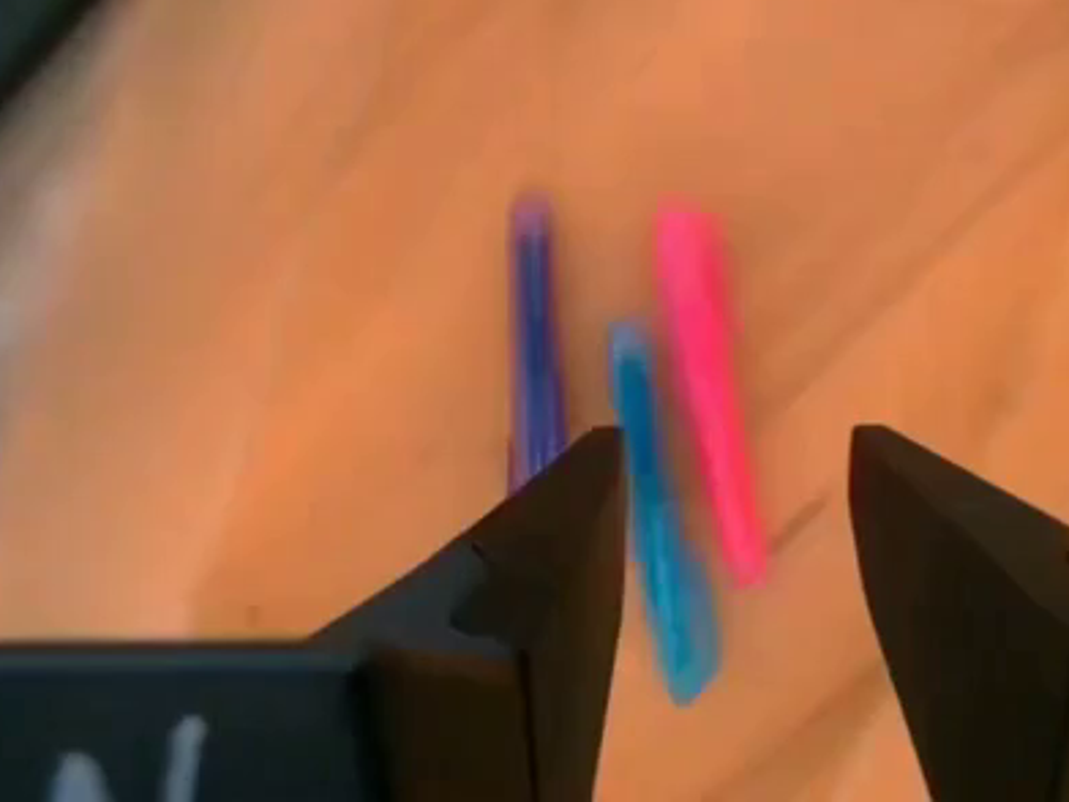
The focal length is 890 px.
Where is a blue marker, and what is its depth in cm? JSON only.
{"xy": [677, 593], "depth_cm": 20.6}
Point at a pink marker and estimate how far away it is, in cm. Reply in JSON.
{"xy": [691, 252], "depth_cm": 20.0}
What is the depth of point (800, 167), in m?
0.201
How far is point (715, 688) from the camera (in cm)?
21.2
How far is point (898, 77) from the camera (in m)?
0.198
